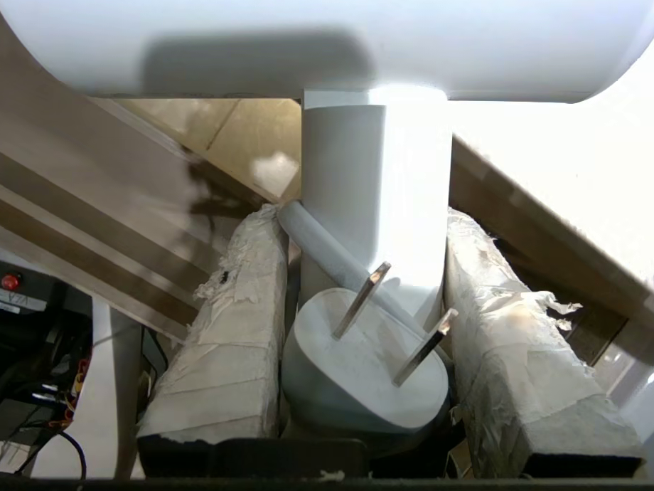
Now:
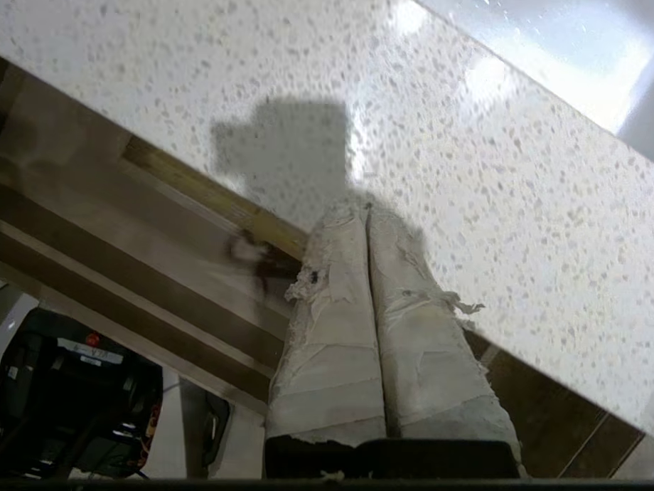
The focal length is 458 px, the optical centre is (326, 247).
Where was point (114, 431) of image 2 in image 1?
[34, 394]
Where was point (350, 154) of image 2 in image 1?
out of view
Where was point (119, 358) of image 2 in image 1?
[42, 305]
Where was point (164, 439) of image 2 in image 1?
[93, 397]
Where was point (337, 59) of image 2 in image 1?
out of view
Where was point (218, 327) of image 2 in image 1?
[159, 265]
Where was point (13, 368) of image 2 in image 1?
out of view
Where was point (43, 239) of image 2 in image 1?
out of view
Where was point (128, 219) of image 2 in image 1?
[56, 142]
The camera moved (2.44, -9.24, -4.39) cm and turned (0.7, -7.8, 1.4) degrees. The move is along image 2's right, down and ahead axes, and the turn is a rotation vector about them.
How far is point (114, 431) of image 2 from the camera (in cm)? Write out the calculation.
Same point in image 1: (34, 394)
Lens distortion: small
Without the rotation = (34, 394) rotated by (-0.7, 7.8, -1.4) degrees = (118, 395)
Parallax in y = 395 - 431 = -36 px
Pixels from centre = 395 - 247 = 148 px
Depth = (focal length * move down - pixels from centre * move ahead) / parallax = (458 * (-9.24) - 148 * (-4.39)) / (-36) = (-4231.92 - (-649.72)) / (-36) = -3582.2 / (-36) = 99.5 cm
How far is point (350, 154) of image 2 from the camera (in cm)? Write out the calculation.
Same point in image 1: out of view, so can't triangulate
Depth by eye ≈ 23.0 cm
